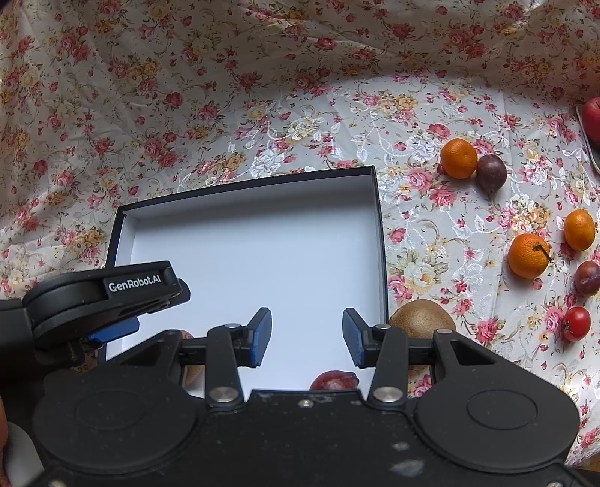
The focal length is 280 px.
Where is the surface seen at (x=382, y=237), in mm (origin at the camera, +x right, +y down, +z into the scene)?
(57, -7, 212)

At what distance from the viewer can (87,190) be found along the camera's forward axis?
1.000 ft

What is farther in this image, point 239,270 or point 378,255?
point 239,270

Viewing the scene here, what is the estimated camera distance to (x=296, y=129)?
1.066 ft

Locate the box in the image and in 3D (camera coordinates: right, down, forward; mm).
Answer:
(379,232), at (60, -11, 230)

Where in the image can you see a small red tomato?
[576, 323]

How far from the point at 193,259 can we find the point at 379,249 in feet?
0.651

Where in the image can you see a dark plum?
(588, 277)

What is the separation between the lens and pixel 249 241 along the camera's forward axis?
0.282 meters

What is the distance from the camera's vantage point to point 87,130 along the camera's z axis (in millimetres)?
273

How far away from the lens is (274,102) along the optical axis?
35.0 cm

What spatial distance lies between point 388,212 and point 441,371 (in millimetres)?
209

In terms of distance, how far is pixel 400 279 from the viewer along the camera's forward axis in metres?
0.237

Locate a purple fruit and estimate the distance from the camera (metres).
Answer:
(491, 172), 0.220 metres

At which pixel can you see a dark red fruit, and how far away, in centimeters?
[334,380], 20.1 centimeters

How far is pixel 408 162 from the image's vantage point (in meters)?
0.272

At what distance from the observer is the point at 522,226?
219 mm

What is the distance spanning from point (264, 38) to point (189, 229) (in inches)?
10.39

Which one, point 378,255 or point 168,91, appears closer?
point 378,255

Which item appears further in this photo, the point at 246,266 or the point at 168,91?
the point at 168,91

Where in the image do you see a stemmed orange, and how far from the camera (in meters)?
[529, 255], 0.185 meters

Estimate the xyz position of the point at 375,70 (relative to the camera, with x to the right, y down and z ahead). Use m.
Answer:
(0.095, -0.245, 0.329)

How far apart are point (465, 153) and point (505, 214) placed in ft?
0.240
